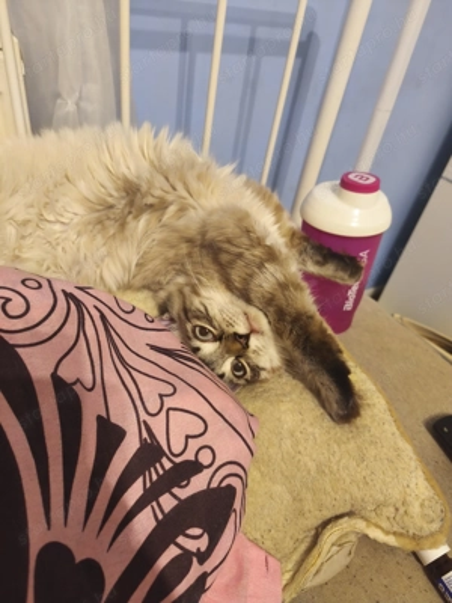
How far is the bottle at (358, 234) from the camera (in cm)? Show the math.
Opposite edges: (345, 172), (345, 331)
Real span ~ 18.8 cm
Span in the image = 331 - 172 = 159 px
Focal length ~ 400 px
Depth = focal length * real span / span in the image = 400 * 18.8 / 159 = 47.3 cm
